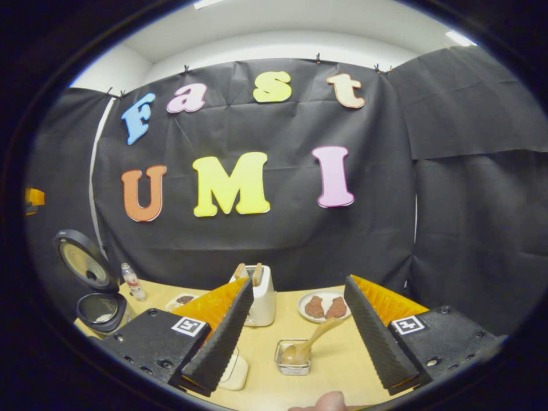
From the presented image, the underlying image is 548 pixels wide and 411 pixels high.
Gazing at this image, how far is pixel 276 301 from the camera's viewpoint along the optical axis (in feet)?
2.019

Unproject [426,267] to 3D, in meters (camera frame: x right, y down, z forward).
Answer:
(0.805, 0.380, 0.672)

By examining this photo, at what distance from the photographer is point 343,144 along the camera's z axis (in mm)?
798

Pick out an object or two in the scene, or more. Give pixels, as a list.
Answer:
- light wooden spoon (307, 345)
- small wire chopstick holder (293, 365)
- pale wooden table (339, 359)

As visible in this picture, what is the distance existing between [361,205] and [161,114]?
1226 mm

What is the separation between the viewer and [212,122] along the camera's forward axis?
2.605 ft

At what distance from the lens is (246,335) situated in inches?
16.43

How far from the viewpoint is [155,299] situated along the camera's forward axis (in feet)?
1.901

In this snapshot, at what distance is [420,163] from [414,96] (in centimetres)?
49.3

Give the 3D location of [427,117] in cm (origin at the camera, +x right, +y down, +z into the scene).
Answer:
(80.9, -56.3, 61.1)

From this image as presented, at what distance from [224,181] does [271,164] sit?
9.15 inches

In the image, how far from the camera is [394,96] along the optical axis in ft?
2.515

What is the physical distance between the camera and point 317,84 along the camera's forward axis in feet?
2.621

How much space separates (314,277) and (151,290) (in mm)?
835

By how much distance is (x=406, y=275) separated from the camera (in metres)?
0.809

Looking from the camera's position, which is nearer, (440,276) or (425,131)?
(440,276)
